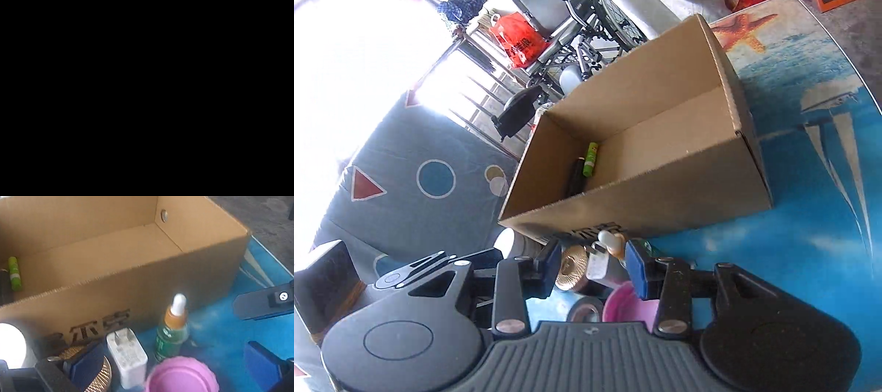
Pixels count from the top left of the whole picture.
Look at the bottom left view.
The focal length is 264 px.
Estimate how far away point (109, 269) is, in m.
0.404
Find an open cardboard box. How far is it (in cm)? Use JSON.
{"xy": [108, 286], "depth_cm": 23.6}
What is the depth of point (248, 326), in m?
0.361
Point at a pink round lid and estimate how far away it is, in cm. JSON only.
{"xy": [182, 390], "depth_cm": 23.1}
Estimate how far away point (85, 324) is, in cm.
25.4
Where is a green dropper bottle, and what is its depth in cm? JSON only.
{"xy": [173, 329], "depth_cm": 25.1}
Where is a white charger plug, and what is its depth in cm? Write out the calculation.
Pixel: (128, 357)
Endpoints: (115, 364), (145, 353)
Apparent span = sqrt((145 - 115)^2 + (364 - 353)^2) = 32 px
Physical span ≈ 3.1 cm
Distance from the camera = focal length * physical span / apparent span = 264 * 3.1 / 32 = 25.6 cm
